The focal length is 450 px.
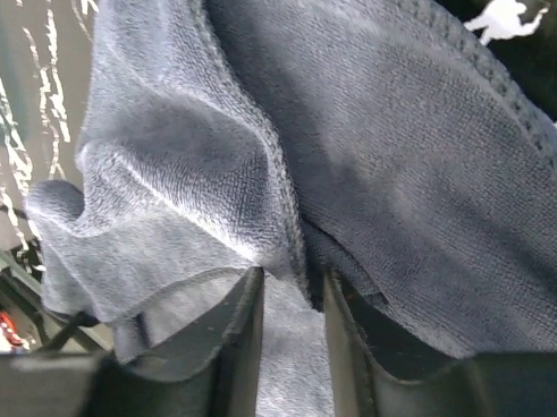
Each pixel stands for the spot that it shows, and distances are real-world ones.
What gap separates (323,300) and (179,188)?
6.2 centimetres

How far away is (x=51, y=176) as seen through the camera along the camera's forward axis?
285mm

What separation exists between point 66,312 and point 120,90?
0.19 meters

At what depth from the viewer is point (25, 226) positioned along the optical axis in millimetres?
352

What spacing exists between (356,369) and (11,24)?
25.4 centimetres

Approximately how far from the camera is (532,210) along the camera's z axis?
0.11 m

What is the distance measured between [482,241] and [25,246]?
0.37 meters

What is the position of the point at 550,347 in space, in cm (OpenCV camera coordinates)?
(7.2, 3.7, 11.2)

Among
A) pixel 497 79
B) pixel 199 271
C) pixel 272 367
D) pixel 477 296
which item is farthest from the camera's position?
pixel 199 271

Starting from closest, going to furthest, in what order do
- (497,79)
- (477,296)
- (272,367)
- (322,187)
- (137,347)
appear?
(497,79) → (477,296) → (322,187) → (272,367) → (137,347)

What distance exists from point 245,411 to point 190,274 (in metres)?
0.12

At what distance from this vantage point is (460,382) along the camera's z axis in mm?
37

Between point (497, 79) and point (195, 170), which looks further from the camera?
point (195, 170)

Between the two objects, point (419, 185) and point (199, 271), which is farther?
point (199, 271)

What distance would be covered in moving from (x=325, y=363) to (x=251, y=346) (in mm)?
68

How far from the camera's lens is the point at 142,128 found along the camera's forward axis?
6.98 inches

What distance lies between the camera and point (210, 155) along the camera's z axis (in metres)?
0.15

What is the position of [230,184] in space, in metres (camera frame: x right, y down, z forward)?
(-0.015, -0.008, 0.146)

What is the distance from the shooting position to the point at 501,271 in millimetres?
115

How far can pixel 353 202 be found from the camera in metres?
0.14

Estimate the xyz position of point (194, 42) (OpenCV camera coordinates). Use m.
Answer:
(-0.026, -0.053, 0.143)

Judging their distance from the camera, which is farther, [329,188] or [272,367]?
[272,367]

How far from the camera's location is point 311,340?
0.562 ft
